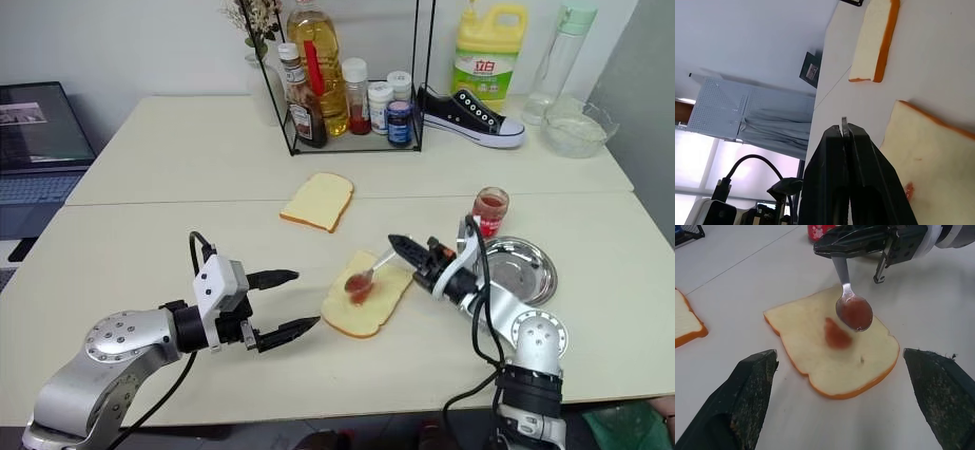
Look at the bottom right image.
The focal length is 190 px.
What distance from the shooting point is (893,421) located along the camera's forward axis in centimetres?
15.5

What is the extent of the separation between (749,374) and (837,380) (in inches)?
4.43

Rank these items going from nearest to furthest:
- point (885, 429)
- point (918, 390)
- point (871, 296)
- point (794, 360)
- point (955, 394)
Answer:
1. point (955, 394)
2. point (918, 390)
3. point (885, 429)
4. point (794, 360)
5. point (871, 296)

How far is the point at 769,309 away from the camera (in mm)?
247

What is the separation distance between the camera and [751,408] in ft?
0.224

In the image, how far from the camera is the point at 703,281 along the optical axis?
29.4 cm

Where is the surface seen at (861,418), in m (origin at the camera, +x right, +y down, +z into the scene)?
(0.031, 0.068, 0.157)

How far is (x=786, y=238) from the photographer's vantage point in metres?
0.393

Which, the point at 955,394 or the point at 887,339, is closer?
the point at 955,394

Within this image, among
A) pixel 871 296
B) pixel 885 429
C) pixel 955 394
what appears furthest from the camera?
pixel 871 296

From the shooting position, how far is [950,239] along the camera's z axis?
199 mm

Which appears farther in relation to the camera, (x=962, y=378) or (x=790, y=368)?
(x=790, y=368)

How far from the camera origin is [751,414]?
0.068 metres

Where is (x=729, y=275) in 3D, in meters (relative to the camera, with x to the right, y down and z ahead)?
(-0.158, -0.106, 0.303)

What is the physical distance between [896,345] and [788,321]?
124mm

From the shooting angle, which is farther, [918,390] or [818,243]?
[818,243]

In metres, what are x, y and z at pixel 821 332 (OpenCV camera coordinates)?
(-0.004, -0.007, 0.208)

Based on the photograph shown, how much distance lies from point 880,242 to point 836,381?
0.469 feet

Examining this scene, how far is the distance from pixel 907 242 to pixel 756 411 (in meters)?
0.194

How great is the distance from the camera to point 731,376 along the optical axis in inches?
2.67

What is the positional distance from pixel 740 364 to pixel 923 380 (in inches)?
3.09

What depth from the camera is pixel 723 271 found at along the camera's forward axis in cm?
31.2

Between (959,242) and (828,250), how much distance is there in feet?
0.522
